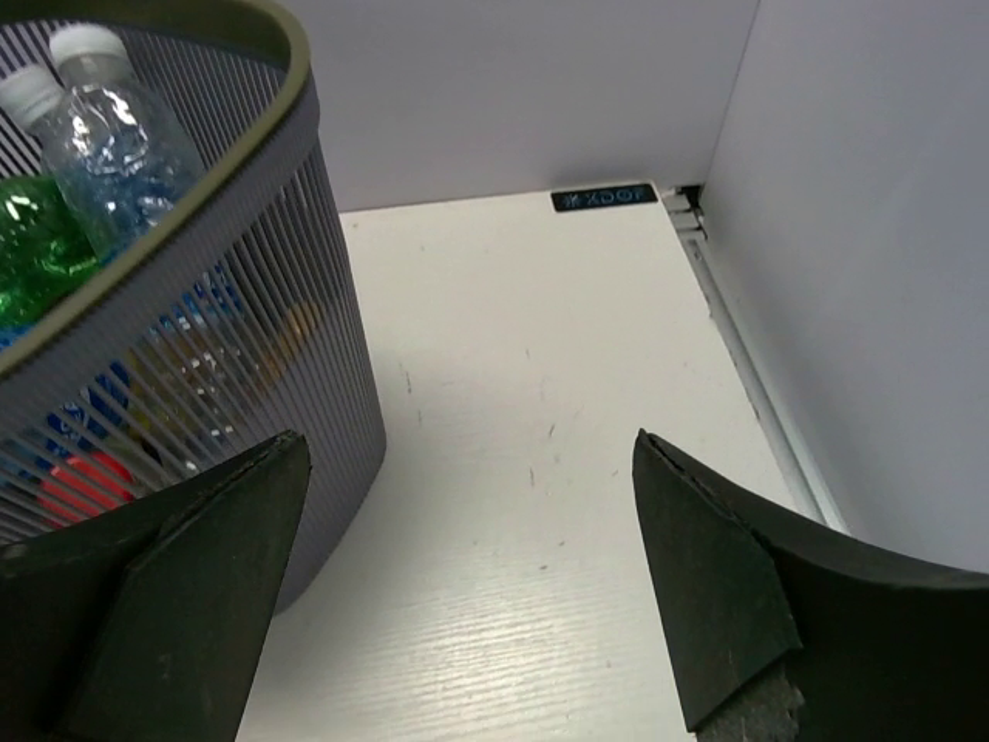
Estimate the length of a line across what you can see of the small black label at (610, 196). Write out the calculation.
Physical size ≈ 10.8 cm
Opposite edges: (554, 202), (654, 192)
Size in pixels = √((654 - 554)² + (202 - 192)²) = 100 px
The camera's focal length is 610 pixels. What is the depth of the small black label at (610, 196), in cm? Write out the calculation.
Distance from the camera = focal length × physical size / size in pixels = 610 × 10.8 / 100 = 65.9 cm
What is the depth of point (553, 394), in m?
0.503
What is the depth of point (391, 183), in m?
0.619
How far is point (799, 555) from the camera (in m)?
0.076
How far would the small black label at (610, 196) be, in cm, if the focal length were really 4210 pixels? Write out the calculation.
Distance from the camera = focal length × physical size / size in pixels = 4210 × 10.8 / 100 = 454.7 cm
